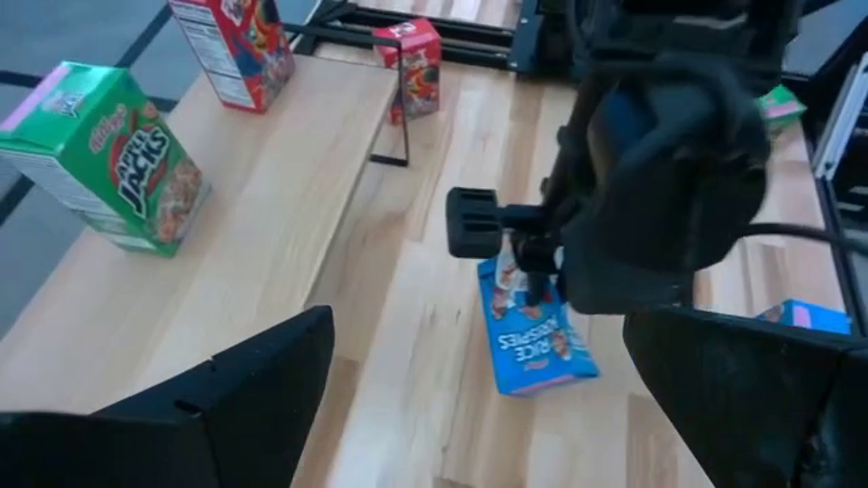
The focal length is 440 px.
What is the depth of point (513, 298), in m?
0.405
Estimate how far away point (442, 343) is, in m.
0.460
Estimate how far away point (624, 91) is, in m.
0.193
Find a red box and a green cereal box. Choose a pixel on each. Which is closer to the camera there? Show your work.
Red box: pixel (233, 27), depth: about 34.0 cm
Green cereal box: pixel (88, 141), depth: about 24.5 cm
Compare the depths: 24.5 < 34.0
Answer: green cereal box
